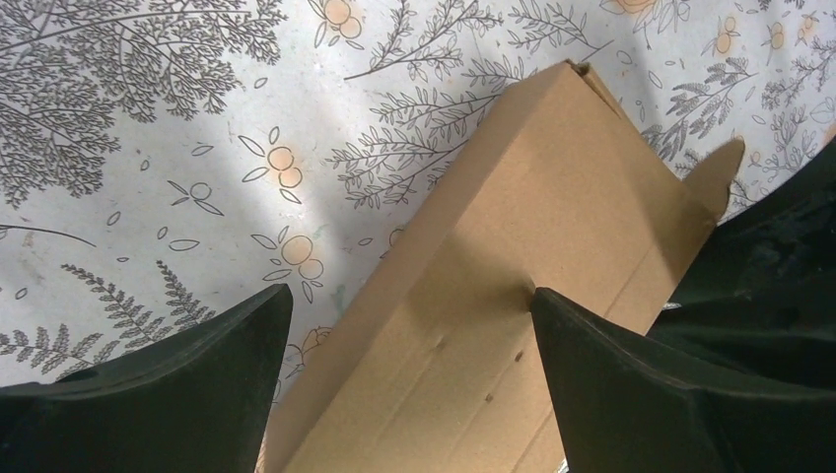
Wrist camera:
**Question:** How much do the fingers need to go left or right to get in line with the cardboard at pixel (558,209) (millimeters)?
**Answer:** 51 right

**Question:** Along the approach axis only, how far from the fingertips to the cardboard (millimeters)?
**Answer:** 23

